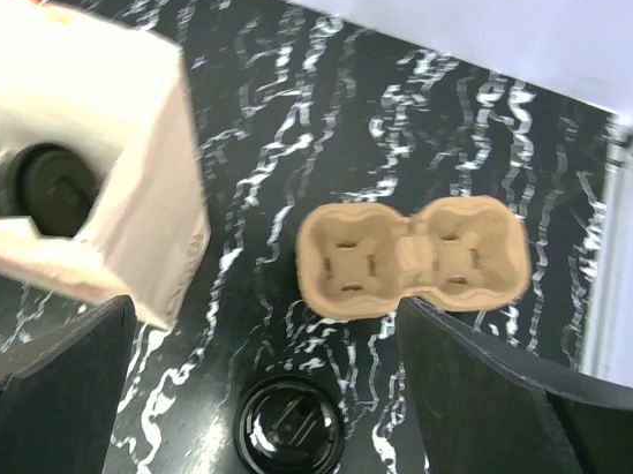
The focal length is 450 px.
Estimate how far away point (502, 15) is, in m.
0.494
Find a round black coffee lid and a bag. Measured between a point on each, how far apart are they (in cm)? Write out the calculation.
Round black coffee lid: pixel (289, 433), depth: about 37.0 cm
Bag: pixel (2, 75), depth: about 31.2 cm
Offset in the image plane: about 34.0 cm
Depth offset = 37.0 - 31.2 = 5.8 cm
Total distance = sqrt(offset in the image plane^2 + depth offset^2) = sqrt(34.0^2 + 5.8^2) = 34.5 cm
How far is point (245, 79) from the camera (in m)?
0.537
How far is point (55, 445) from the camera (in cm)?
9.4
